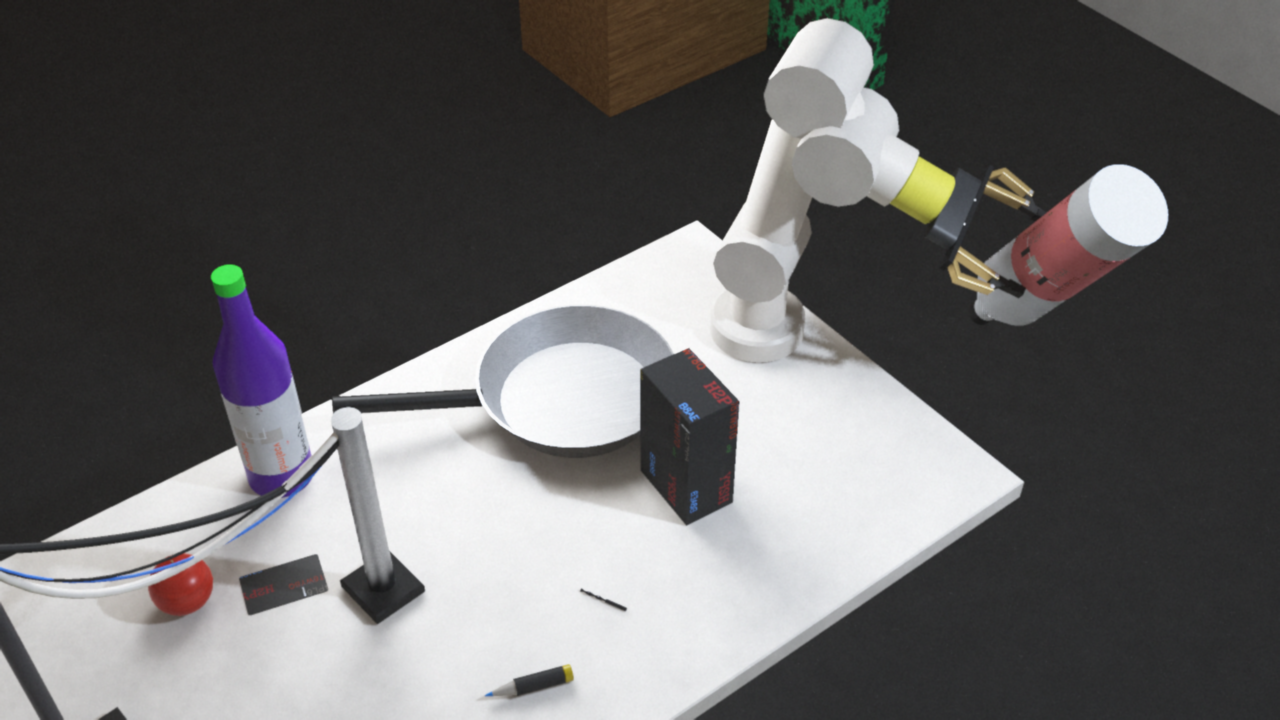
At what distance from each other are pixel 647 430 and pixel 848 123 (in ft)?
1.295

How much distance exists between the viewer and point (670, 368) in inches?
59.10

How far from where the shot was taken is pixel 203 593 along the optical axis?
4.771 feet

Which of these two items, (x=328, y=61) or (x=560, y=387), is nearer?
(x=560, y=387)

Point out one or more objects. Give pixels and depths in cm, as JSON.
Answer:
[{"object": "pan", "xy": [552, 380], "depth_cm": 171.7}, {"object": "marker", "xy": [535, 681], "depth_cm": 139.9}]

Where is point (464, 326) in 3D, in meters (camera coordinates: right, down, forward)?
(-0.376, -0.072, 3.017)

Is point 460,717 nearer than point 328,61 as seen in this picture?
Yes

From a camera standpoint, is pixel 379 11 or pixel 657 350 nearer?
pixel 657 350

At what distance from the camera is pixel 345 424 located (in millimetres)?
1308

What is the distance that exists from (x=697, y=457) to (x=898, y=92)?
7.801 feet

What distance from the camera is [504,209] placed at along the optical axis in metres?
3.303

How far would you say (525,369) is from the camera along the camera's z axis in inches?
68.14

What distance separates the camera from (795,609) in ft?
4.855

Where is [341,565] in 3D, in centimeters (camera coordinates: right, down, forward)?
(-32.3, 22.2, 152.3)

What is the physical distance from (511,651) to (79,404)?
5.725ft

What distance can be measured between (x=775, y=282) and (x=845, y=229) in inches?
64.65

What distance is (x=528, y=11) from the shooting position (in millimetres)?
3671

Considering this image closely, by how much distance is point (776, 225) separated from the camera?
1.612m
